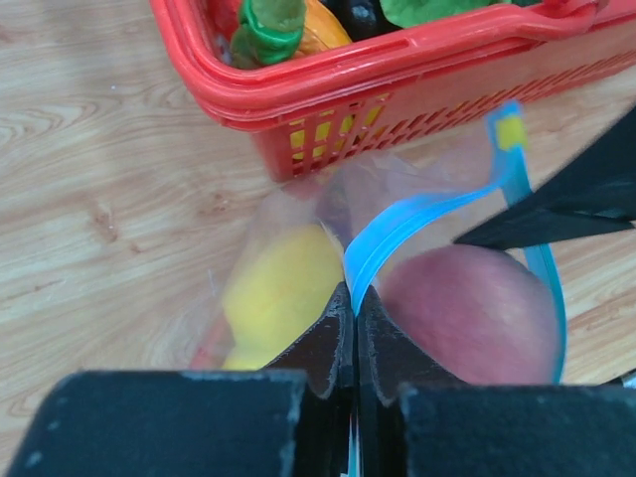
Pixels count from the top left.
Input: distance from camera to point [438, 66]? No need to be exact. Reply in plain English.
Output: It's roughly 155 millimeters from the lens.
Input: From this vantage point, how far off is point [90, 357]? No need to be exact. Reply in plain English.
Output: I'd say 349 millimeters.
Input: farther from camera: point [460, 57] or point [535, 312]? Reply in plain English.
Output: Farther: point [460, 57]
